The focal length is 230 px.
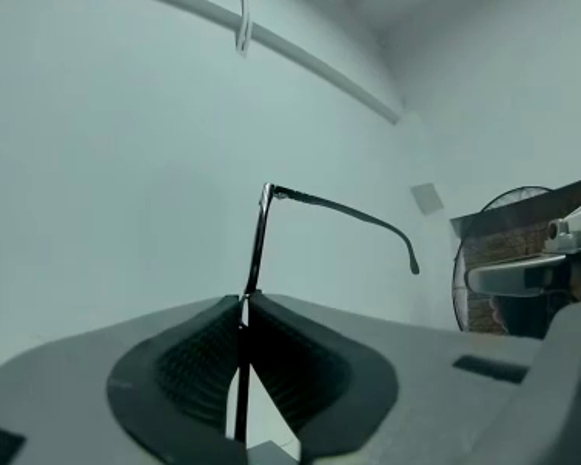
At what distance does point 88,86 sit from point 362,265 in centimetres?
111.9

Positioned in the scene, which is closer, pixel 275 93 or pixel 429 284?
pixel 275 93

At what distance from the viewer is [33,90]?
268 mm

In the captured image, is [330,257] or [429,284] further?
[429,284]

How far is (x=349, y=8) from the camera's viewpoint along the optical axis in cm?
142.6

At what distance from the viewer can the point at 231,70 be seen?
2.202 ft

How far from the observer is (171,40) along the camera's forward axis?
1.708 feet

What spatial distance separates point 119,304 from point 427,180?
66.48 inches

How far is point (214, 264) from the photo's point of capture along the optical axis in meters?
0.567

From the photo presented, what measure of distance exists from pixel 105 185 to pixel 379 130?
1.468 m

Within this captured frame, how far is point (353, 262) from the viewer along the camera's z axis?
3.097 ft

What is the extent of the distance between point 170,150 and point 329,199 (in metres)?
0.599

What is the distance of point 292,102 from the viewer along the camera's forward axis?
849 millimetres

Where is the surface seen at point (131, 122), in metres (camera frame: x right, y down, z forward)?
(-0.389, -0.264, 0.443)

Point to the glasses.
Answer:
[256, 250]

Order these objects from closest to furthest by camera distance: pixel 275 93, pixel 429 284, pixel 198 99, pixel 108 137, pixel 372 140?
1. pixel 108 137
2. pixel 198 99
3. pixel 275 93
4. pixel 372 140
5. pixel 429 284

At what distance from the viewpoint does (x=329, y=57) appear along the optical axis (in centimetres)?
101.8

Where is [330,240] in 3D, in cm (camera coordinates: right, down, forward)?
(14.5, 3.2, 86.7)
